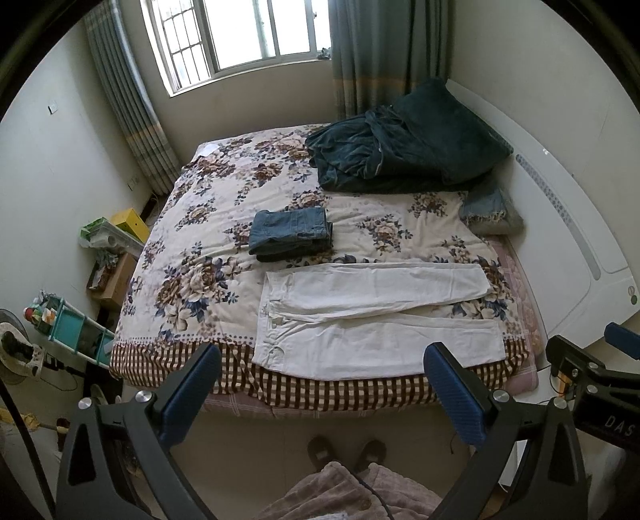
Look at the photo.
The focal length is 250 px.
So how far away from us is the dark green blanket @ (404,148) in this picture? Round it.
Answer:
I'd say 107 cm.
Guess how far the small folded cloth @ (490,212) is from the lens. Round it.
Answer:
It's about 91 cm away.
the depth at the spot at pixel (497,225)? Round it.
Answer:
Approximately 90 cm.
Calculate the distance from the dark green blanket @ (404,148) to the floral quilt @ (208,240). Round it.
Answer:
I get 105 cm.
